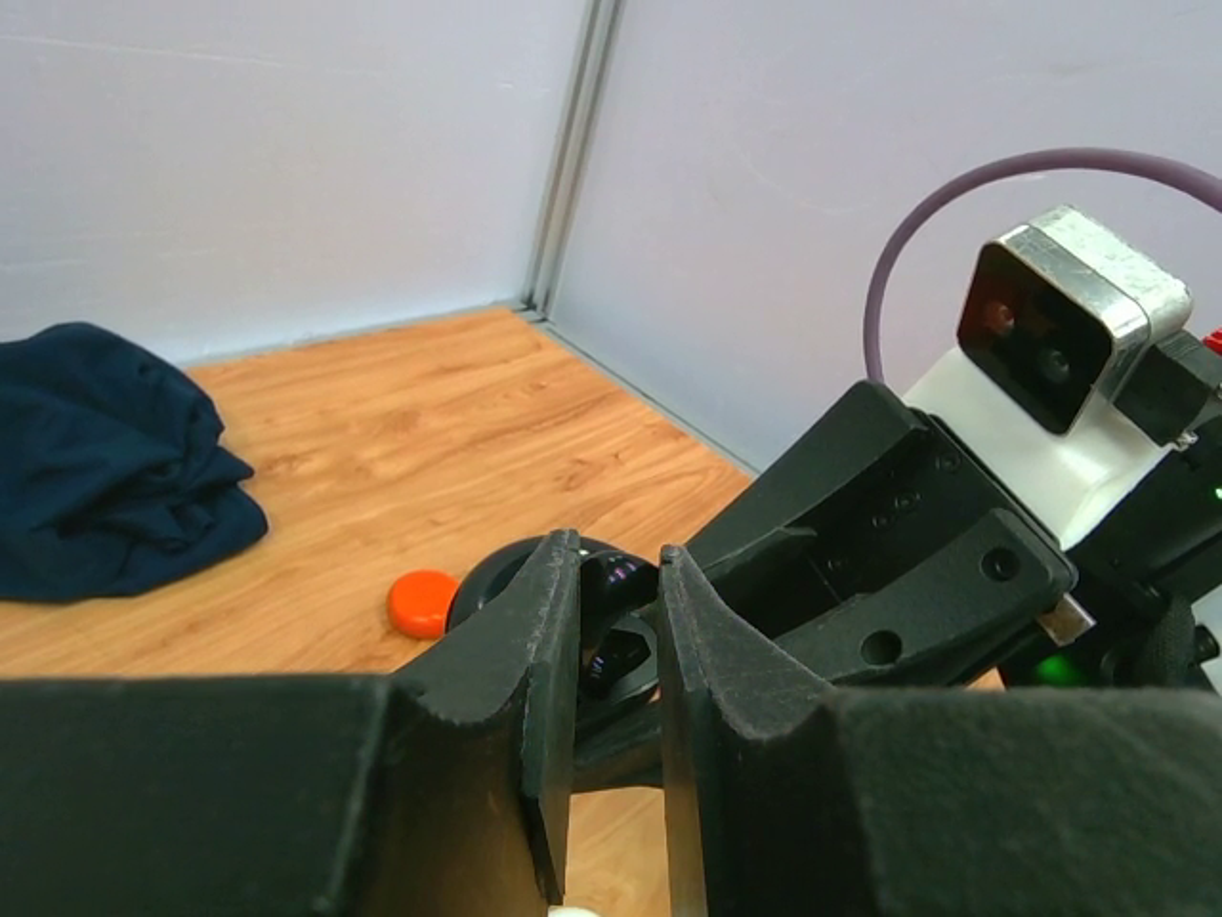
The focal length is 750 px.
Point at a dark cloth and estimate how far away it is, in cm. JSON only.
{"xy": [121, 497], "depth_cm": 44.1}
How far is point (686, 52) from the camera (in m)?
0.75
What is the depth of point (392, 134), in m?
0.69
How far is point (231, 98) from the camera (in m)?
0.57
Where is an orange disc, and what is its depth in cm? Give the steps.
Pixel: (422, 593)
Edge pixels: (409, 635), (429, 570)
Span in the image = sqrt((429 - 409)^2 + (635 - 570)^2) = 68 px
Actual span: about 4.6 cm
Distance from the camera = focal length * actual span / span in the image = 750 * 4.6 / 68 = 50.7 cm
